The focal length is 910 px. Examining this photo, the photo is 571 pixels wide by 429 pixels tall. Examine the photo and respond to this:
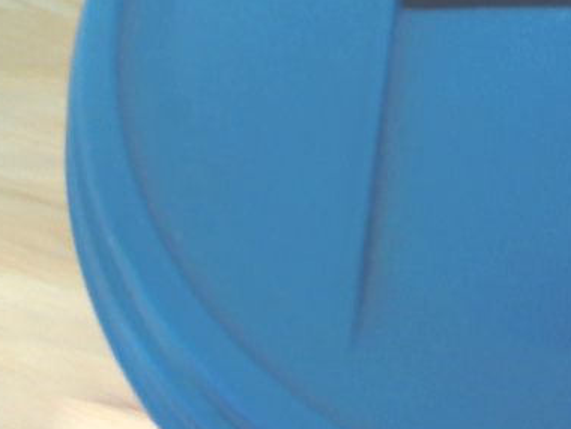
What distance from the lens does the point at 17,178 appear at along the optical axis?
441 mm

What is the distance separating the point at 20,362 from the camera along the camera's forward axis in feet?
1.306

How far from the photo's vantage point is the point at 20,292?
0.413 m

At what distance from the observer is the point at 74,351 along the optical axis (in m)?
0.400

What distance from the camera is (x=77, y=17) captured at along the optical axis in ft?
1.589

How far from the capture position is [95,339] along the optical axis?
40.2 centimetres

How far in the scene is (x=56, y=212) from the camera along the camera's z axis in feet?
1.416

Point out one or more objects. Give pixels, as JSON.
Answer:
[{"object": "blue lid", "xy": [238, 166]}]

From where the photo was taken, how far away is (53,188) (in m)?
0.438
